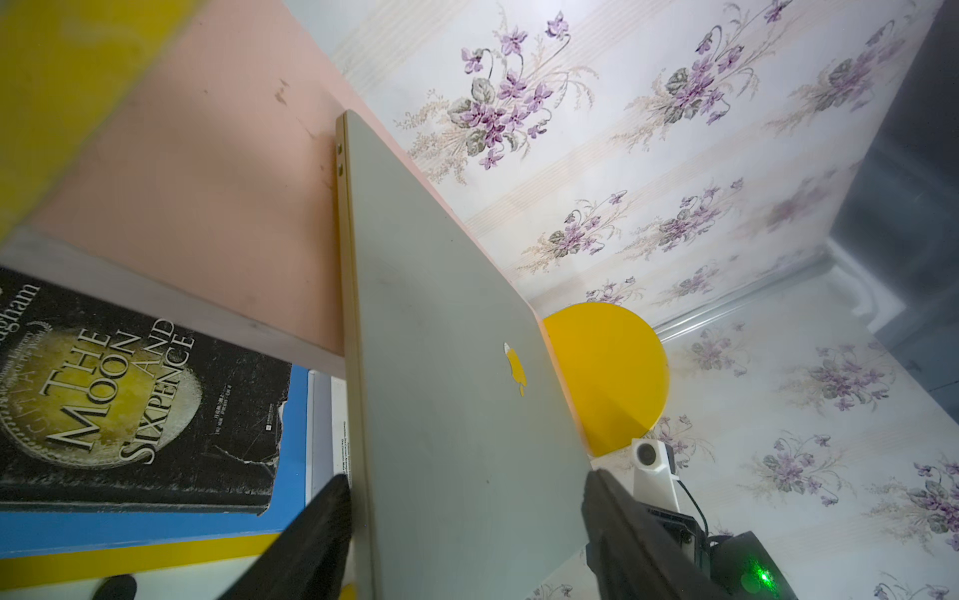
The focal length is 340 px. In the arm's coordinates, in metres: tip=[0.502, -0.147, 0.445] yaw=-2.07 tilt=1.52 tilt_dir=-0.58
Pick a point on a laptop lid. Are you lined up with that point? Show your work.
Laptop lid: pixel (441, 364)
Going straight down, the gripper lands at: (426, 505)
Error right in the picture: about -0.001 m
Error up in the picture: about 0.054 m
Picture right, in the arm's axes = (cos(yaw), sin(yaw)) = (cos(-2.07), sin(-2.07)) = (-0.479, -0.878)
Picture up, in the arm's axes = (-sin(yaw), cos(yaw)) = (0.878, -0.479)
Move = error right * picture right + error up * picture up = -0.001 * (-0.479, -0.878) + 0.054 * (0.878, -0.479) = (0.048, -0.025) m
New position = tip + move = (0.502, -0.147) + (0.048, -0.025) = (0.550, -0.172) m
Length of the move = sqrt(0.048^2 + (-0.025)^2) = 0.054 m
Lined up (within 0.02 m)? 0.054 >= 0.02, so no
